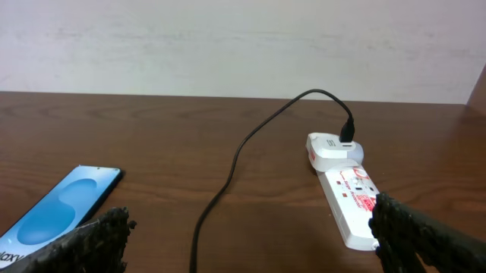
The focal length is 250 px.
[request] Is the separation between the phone and the tool tip below 0.6 metres? Write 1 for yes and 0 for no.
[reply] 1
